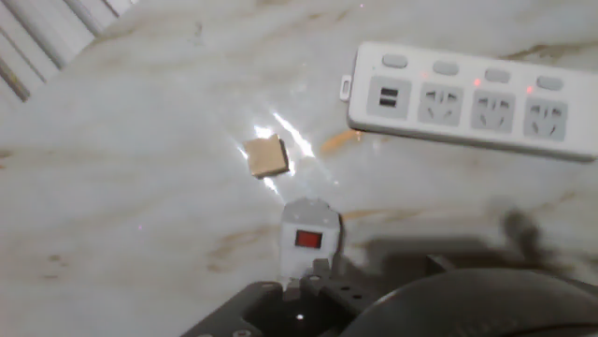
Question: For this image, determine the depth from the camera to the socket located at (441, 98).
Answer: 34.6 cm.

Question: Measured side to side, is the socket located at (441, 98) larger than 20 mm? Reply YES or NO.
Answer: YES.

